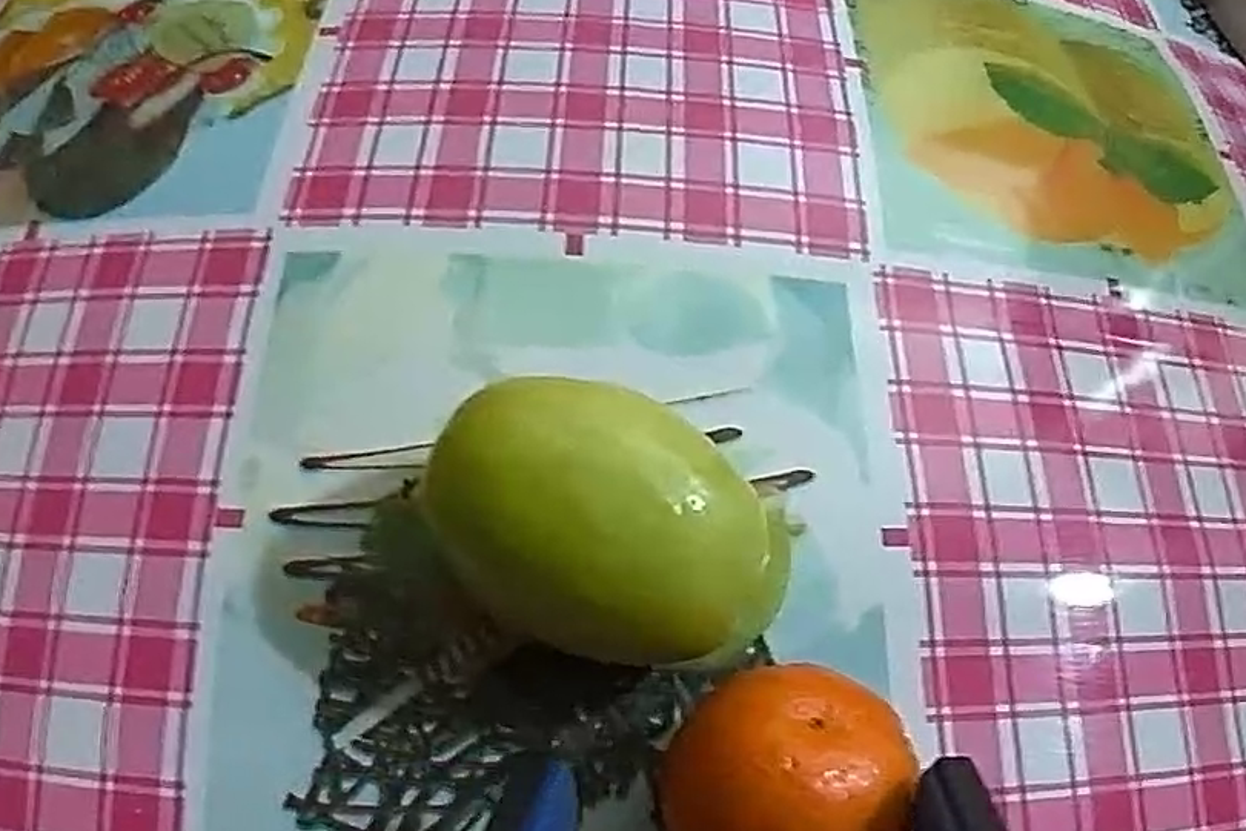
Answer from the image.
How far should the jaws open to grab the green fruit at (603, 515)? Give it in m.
~0.039 meters.
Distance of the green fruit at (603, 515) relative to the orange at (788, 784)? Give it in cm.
~4.3 centimeters.
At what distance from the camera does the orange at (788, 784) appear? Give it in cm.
~12.0 centimeters.
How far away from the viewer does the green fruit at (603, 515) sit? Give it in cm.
~12.5 centimeters.
